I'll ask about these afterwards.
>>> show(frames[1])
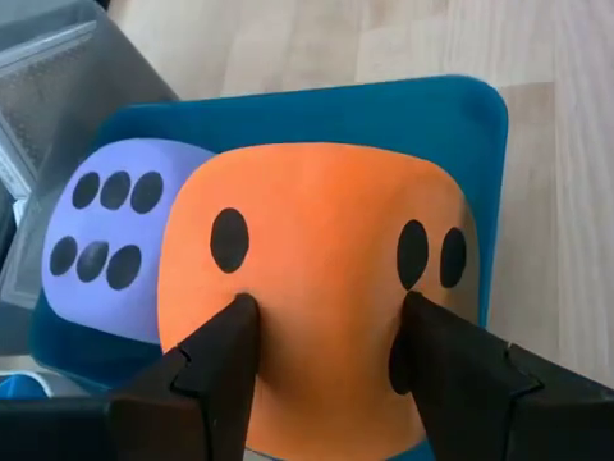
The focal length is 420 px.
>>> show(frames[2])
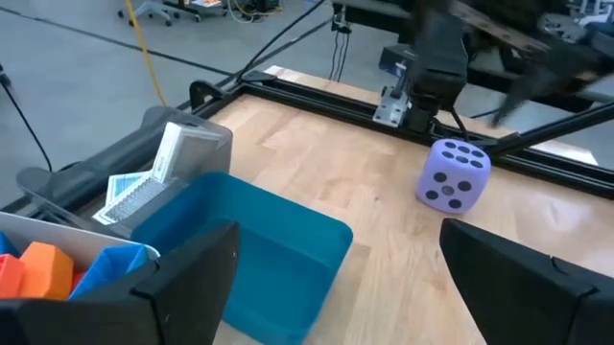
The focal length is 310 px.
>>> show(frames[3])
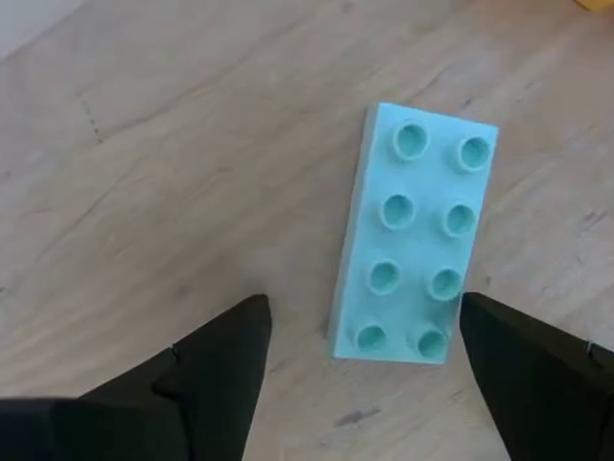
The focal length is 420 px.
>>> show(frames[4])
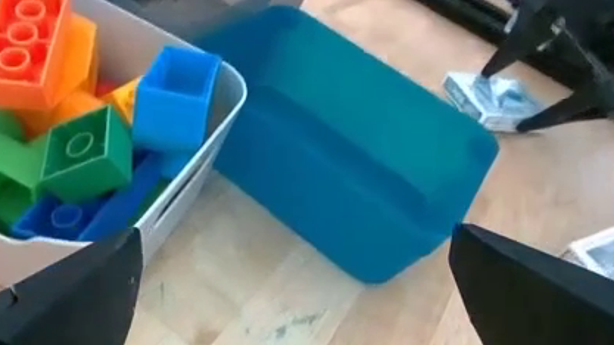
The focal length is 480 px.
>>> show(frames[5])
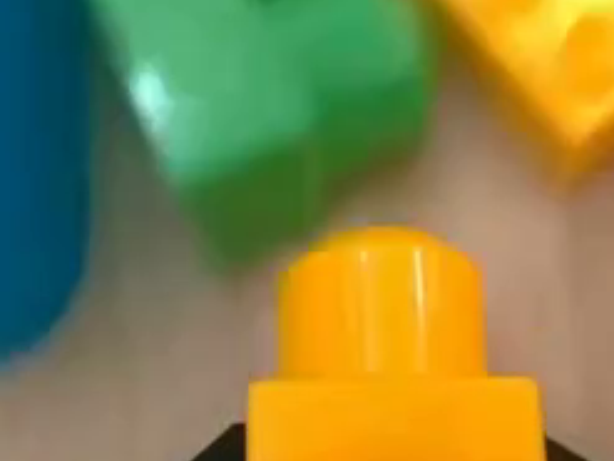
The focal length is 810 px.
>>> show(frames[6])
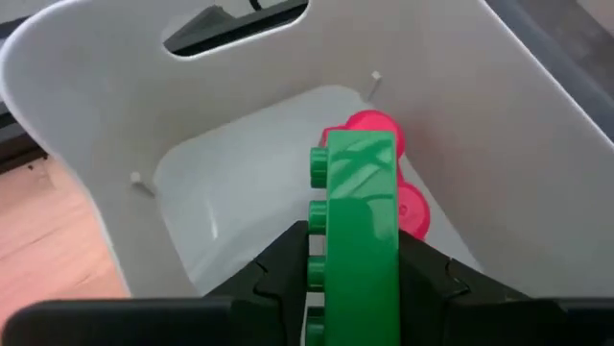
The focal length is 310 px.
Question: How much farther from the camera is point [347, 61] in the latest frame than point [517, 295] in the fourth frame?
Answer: 70 millimeters

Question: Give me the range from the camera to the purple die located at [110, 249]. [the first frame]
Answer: 152 millimeters

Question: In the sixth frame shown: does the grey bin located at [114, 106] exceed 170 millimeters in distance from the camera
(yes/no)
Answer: no

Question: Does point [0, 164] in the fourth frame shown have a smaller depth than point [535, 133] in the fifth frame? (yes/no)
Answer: no

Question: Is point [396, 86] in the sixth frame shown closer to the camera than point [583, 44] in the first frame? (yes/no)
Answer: yes

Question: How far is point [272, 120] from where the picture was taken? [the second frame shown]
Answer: 595 millimeters

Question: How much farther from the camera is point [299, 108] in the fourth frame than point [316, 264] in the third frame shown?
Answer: 281 millimeters

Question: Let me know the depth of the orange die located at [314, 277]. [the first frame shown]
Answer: 91 millimeters

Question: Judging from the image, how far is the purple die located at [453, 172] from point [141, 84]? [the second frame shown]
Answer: 2644 millimeters

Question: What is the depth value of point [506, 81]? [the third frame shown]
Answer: 101 millimeters

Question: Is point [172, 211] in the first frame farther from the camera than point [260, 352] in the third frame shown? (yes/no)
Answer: yes

